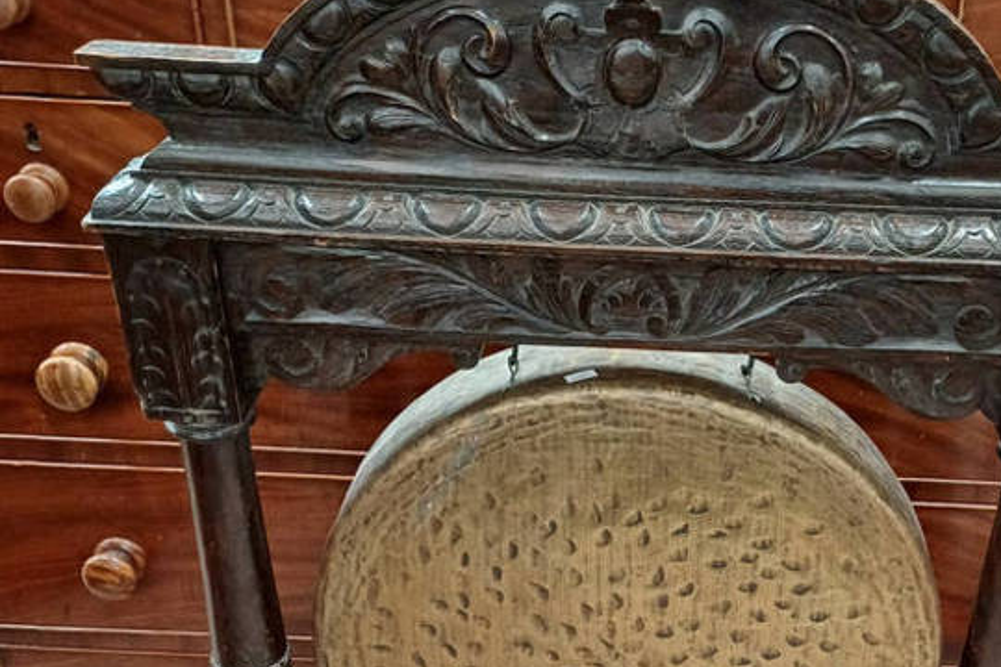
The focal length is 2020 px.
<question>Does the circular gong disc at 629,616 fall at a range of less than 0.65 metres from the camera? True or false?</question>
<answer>False.</answer>
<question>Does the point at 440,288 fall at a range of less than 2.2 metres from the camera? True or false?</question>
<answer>True.</answer>
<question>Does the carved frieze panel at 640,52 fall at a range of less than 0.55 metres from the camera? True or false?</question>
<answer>False.</answer>
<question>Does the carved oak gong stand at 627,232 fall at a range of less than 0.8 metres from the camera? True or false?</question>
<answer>False.</answer>
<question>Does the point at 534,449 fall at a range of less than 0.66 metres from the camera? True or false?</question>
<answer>False.</answer>
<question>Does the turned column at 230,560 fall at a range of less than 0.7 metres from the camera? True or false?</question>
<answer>False.</answer>
